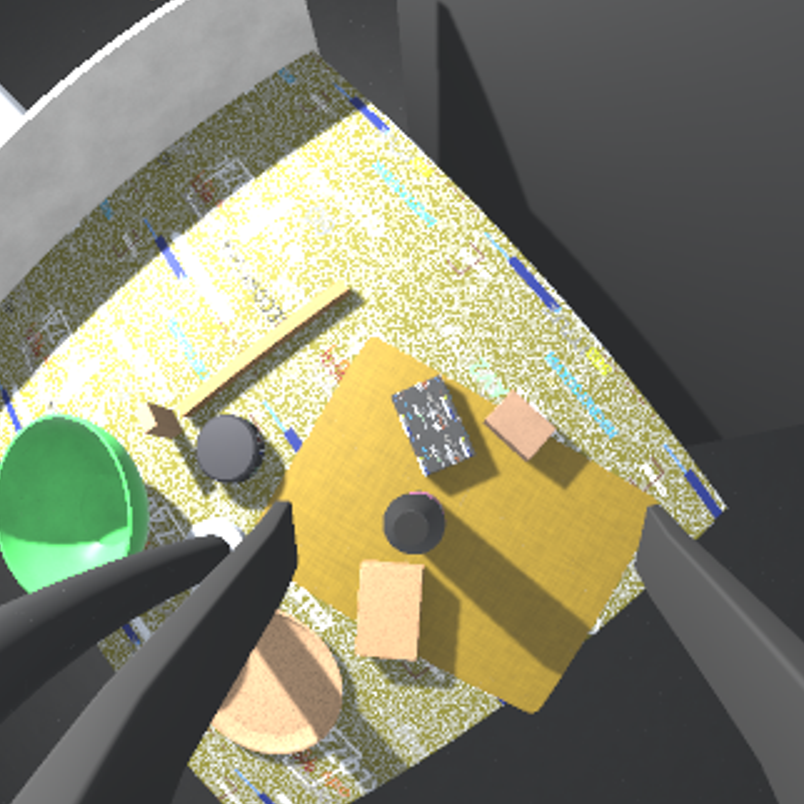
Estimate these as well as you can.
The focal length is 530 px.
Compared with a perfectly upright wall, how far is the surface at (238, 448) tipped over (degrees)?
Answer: 89
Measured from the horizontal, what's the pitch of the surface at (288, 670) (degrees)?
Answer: 0
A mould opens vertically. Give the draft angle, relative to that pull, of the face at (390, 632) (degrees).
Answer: 90
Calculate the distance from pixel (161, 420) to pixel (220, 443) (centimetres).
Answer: 8
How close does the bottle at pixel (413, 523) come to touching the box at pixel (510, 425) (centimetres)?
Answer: 11
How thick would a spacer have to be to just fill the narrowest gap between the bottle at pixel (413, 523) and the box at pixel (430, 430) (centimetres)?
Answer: 2
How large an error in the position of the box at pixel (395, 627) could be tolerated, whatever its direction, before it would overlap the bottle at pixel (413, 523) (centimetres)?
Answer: 3
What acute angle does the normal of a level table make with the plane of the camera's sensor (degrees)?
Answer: 80
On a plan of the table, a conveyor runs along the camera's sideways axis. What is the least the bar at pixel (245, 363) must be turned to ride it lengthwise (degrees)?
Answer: 36
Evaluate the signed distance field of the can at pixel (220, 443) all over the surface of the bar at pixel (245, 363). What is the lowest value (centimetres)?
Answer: 3
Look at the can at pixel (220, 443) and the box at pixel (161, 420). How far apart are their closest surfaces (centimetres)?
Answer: 4
